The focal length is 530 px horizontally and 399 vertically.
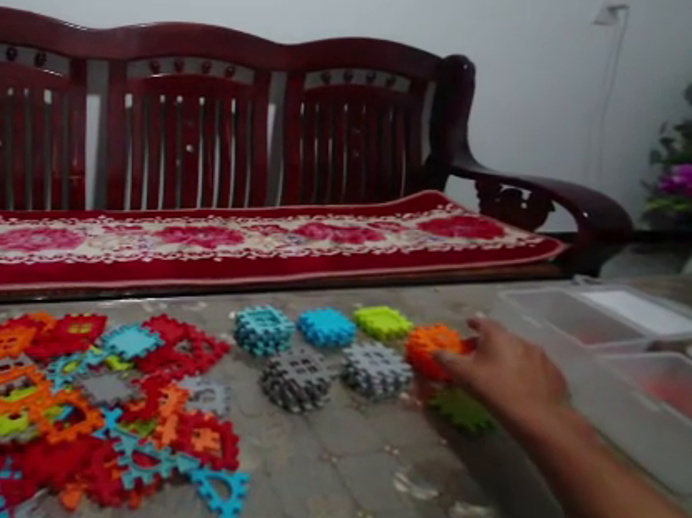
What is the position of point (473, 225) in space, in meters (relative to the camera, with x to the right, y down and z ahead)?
(0.330, -0.133, 1.591)

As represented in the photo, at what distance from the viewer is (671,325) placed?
28.48 inches

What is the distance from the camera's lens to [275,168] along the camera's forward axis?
1487mm

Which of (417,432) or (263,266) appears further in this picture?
(263,266)

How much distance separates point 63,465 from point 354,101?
142.3 centimetres

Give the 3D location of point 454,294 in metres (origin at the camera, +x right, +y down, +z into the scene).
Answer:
(0.142, 0.061, 0.841)

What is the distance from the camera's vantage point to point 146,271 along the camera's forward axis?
92.8 centimetres

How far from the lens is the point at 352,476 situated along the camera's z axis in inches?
18.96

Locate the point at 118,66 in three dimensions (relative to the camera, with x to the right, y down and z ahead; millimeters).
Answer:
(-563, -639, 1152)

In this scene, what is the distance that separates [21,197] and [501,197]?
50.54 inches

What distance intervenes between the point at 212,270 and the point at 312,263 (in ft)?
0.70

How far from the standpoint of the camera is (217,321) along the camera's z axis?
0.63m

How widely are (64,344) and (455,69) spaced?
5.092 ft

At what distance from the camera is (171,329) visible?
579 millimetres

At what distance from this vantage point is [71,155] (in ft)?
3.88

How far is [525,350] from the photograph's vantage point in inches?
20.87

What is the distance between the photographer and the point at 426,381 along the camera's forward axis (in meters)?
0.62

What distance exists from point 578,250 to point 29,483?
4.111 feet

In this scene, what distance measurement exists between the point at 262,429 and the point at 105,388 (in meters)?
0.15
